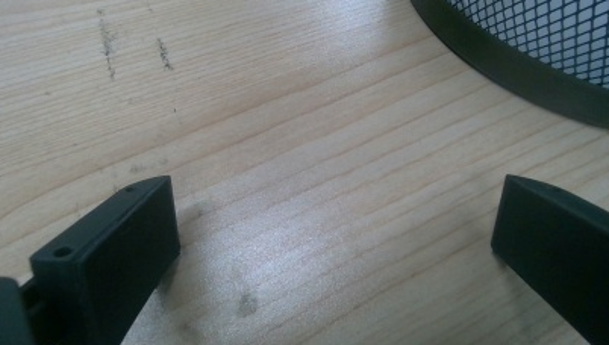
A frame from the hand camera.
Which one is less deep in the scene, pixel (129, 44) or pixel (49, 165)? pixel (49, 165)
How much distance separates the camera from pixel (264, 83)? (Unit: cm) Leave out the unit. 14
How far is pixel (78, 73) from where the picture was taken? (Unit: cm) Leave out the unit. 14
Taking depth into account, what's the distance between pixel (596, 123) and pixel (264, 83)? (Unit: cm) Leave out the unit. 13
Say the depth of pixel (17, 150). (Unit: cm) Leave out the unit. 12
